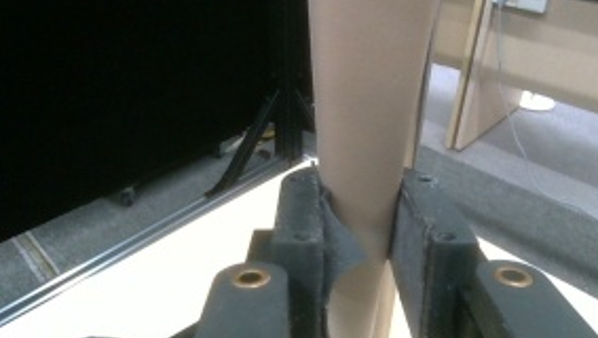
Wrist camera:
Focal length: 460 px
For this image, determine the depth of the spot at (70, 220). 1.5 meters
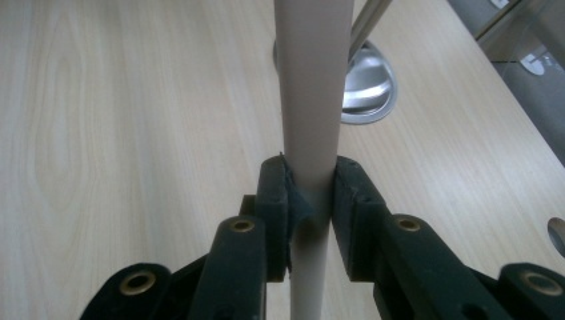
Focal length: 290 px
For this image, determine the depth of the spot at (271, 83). 0.3 meters
